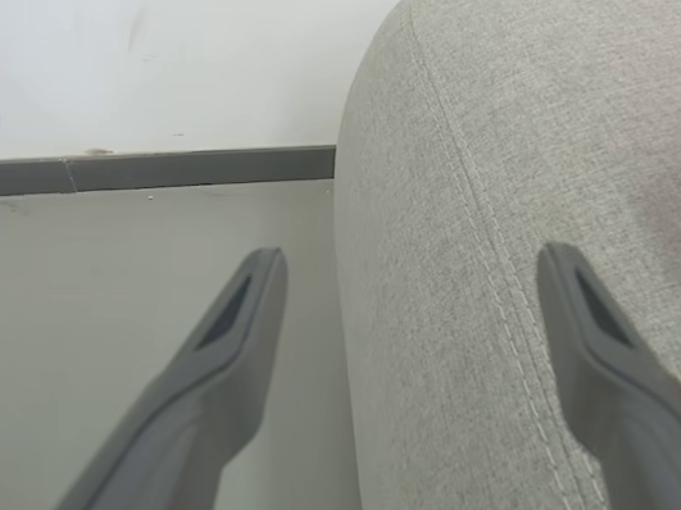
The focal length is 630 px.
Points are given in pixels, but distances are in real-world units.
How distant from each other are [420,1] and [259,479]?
382mm

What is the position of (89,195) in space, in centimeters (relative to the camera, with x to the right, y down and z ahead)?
(-30.0, -7.1, 78.3)

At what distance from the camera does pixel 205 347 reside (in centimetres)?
8.9

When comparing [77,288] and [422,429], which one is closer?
[422,429]

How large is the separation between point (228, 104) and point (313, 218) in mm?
158

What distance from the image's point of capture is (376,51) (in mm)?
385

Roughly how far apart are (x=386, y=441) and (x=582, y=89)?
0.539ft

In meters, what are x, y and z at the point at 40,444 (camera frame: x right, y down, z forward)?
(-0.257, 0.163, 0.548)

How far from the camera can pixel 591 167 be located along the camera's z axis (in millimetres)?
221

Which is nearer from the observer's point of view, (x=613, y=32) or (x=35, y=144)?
(x=613, y=32)

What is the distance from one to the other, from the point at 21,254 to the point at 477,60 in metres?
0.593

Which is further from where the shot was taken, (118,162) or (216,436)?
(118,162)

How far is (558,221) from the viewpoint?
0.694ft

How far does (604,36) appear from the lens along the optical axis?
0.276m

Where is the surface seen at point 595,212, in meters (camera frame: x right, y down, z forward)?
(0.085, -0.015, 0.208)

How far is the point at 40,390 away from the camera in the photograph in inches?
23.09

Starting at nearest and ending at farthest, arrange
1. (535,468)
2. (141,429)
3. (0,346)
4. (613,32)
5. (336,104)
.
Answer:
1. (141,429)
2. (535,468)
3. (613,32)
4. (0,346)
5. (336,104)

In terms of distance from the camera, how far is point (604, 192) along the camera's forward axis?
21.2 cm

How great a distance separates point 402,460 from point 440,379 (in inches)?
1.64

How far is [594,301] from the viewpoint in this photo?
98mm

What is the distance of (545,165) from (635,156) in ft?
0.100

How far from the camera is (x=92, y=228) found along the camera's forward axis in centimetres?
74.3

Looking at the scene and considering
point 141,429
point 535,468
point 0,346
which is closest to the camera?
point 141,429
